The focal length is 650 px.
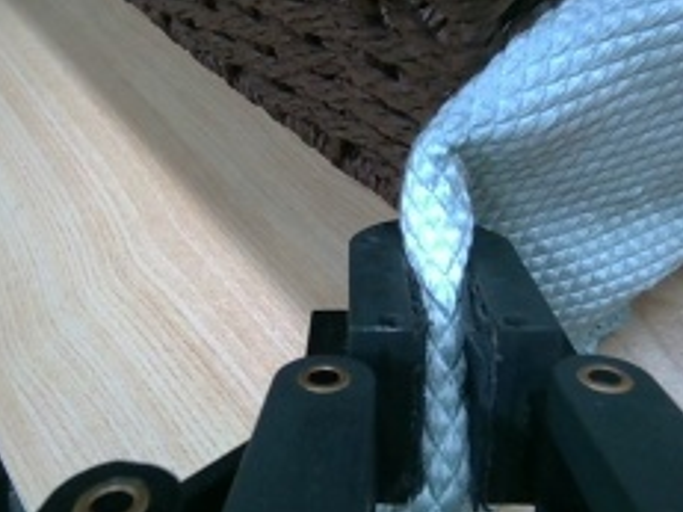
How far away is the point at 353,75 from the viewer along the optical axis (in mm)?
123

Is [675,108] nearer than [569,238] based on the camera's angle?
Yes

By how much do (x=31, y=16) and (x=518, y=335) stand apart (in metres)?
0.252

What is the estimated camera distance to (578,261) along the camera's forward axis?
0.353 ft

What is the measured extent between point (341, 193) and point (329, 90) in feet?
0.126

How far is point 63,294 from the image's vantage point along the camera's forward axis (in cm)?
18.3

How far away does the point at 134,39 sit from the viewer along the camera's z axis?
0.231m

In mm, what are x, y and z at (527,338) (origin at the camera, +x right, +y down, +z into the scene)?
(21, 9, 73)

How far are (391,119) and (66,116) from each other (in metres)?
0.145

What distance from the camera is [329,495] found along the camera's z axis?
0.178 feet

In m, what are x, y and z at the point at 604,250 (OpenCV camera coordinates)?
(0.045, -0.001, 0.107)

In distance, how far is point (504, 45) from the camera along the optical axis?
0.084 m

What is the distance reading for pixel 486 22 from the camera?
93 mm

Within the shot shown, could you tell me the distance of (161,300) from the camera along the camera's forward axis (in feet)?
0.572

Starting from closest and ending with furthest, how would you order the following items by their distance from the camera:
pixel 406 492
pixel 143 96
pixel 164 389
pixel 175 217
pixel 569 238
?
pixel 406 492
pixel 569 238
pixel 164 389
pixel 175 217
pixel 143 96

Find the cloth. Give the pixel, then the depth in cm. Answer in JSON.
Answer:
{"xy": [657, 102], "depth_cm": 8.3}

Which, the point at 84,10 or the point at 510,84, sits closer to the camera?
the point at 510,84

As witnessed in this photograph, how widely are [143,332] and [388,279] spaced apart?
0.104 meters
